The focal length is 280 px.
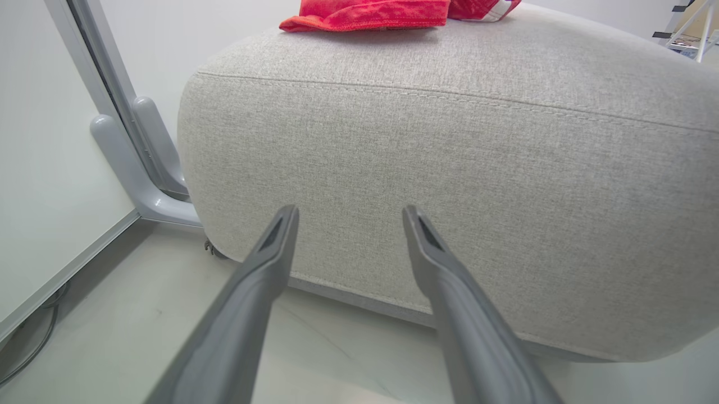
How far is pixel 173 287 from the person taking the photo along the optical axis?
1.441 feet

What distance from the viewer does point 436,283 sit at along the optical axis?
0.073m

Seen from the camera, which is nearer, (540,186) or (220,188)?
(540,186)

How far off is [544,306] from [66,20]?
624 millimetres

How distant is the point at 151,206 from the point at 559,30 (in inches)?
24.07

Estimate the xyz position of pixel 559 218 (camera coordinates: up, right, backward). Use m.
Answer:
(-0.018, 0.137, -0.183)

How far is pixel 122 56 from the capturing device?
1.344 feet

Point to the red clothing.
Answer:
(365,14)

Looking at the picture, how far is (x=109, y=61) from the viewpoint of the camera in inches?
15.46

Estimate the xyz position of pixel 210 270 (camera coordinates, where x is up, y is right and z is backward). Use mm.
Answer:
(-133, -250, -467)

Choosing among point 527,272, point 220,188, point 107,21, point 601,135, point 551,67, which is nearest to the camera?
point 601,135

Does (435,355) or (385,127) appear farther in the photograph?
(435,355)

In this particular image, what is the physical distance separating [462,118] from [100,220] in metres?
0.529

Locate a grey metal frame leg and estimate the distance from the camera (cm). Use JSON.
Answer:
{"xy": [130, 163], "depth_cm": 44.2}

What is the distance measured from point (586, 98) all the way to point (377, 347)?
35.3cm

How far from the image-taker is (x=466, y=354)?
56 mm

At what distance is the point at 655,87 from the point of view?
17.1 cm

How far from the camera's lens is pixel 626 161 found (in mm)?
163

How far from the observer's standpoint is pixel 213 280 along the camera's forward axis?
44.9 centimetres
